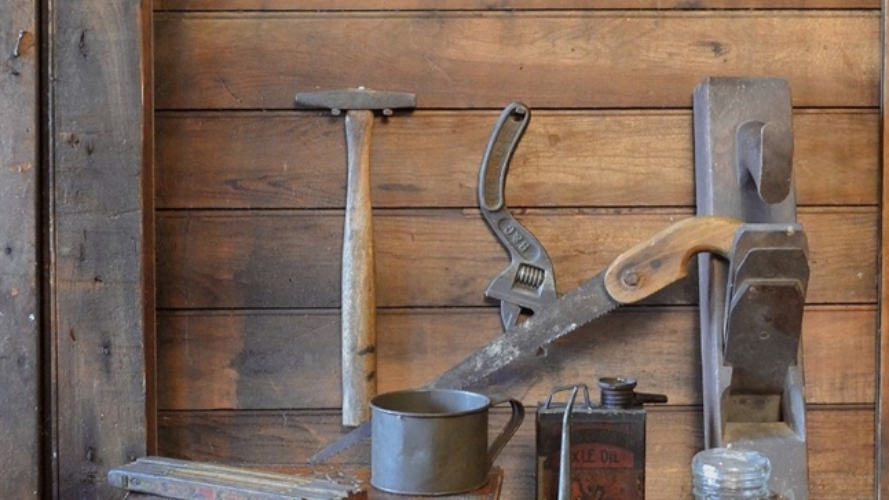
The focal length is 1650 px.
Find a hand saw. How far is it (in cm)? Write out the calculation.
Pixel: (588, 303)
Edge pixels: (311, 460), (794, 225)
Apparent span = √((794 - 311)² + (460 - 225)²) = 537 px
Real span ≈ 48.3 cm
Depth = focal length · real span / apparent span = 1650 · 48.3 / 537 = 148.4 cm
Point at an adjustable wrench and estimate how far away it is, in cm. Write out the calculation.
Pixel: (508, 229)
Edge pixels: (505, 108), (516, 323)
Apparent span = √((516 - 505)² + (323 - 108)²) = 215 px
Real span ≈ 20.2 cm
Depth = focal length · real span / apparent span = 1650 · 20.2 / 215 = 155.0 cm
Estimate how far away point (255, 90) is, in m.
1.549
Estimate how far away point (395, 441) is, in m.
1.403
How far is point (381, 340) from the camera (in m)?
1.566
